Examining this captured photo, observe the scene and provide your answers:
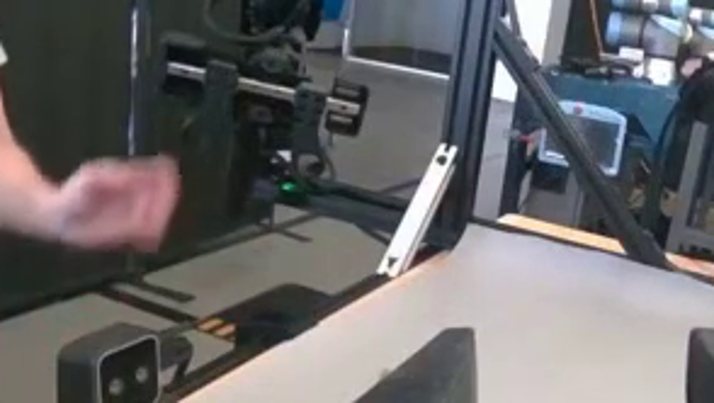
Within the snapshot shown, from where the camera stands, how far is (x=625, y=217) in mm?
712

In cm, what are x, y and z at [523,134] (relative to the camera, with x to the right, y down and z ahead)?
(61.4, -24.5, 284.0)

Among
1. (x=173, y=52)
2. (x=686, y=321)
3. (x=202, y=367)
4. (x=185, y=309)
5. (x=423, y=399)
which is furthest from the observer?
(x=185, y=309)

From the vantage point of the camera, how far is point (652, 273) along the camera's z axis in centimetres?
74.4

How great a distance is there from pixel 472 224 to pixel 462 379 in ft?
2.549

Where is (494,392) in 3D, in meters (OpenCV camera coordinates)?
(0.092, 0.127, 0.514)

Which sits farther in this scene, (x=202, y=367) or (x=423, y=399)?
(x=202, y=367)

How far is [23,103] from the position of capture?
2.312 metres

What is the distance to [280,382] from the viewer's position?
1.672 feet

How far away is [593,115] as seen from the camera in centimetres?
258.7

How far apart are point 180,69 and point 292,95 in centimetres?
12.0

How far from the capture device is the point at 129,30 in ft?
8.400

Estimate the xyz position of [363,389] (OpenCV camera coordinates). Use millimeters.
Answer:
(5, 121, 508)

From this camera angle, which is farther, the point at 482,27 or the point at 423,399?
the point at 482,27

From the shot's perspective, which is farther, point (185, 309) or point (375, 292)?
point (185, 309)

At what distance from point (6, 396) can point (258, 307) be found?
80.7 cm

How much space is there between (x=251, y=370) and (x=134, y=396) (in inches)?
3.35

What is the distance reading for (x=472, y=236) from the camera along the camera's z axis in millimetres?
822

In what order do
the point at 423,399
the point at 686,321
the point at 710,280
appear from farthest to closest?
1. the point at 710,280
2. the point at 686,321
3. the point at 423,399

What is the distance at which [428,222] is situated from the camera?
755mm

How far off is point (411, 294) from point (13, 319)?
1996mm

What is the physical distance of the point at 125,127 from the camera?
261.5 centimetres

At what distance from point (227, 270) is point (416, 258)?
2.197m
